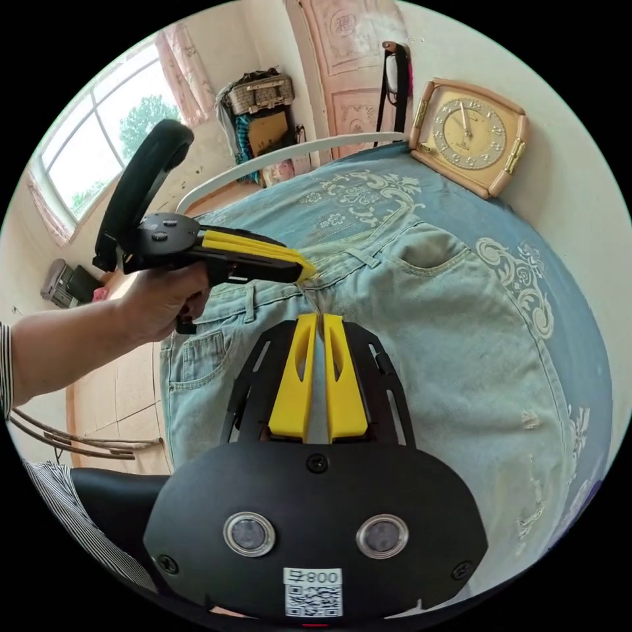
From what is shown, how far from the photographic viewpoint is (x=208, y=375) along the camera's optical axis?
0.201 metres

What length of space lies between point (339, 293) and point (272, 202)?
1.066 feet

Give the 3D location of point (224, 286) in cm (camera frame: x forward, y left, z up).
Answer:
(27.0, 14.2, 5.5)

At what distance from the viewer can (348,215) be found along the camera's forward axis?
0.321 meters

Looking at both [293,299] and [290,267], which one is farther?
[293,299]

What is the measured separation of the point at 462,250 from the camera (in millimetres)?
203

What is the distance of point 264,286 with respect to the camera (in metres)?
0.251

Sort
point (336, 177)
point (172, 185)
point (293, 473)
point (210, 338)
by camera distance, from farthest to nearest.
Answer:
point (172, 185), point (336, 177), point (210, 338), point (293, 473)

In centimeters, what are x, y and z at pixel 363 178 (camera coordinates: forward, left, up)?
(38.2, -12.6, 36.9)

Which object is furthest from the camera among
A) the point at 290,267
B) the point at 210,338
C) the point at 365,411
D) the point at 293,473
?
the point at 210,338

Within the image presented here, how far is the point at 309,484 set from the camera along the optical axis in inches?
1.54

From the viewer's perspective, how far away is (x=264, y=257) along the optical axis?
0.143 m

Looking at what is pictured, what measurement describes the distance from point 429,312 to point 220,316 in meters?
0.272

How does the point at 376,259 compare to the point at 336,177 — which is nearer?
the point at 376,259

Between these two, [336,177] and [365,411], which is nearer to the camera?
[365,411]

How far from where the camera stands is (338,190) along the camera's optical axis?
0.367 meters

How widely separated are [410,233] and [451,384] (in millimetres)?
205

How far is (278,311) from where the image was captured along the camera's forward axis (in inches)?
8.98

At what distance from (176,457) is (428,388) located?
316 millimetres

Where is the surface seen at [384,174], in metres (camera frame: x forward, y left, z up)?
(0.381, -0.189, 0.392)

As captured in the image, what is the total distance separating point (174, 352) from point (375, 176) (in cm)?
58.5

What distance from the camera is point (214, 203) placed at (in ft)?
5.337

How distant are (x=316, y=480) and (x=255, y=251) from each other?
0.152m
